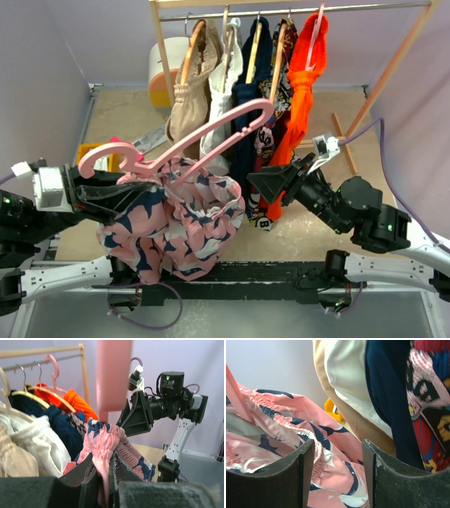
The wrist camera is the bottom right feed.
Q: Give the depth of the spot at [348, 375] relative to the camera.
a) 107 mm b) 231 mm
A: b) 231 mm
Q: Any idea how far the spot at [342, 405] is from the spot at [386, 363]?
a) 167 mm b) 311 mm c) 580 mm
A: a) 167 mm
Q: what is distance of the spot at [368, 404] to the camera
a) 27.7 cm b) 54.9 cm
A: a) 27.7 cm
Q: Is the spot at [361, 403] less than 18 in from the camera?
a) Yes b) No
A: a) Yes
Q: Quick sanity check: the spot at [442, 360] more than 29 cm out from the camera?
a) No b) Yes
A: a) No
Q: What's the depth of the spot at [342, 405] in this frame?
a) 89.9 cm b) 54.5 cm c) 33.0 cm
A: c) 33.0 cm
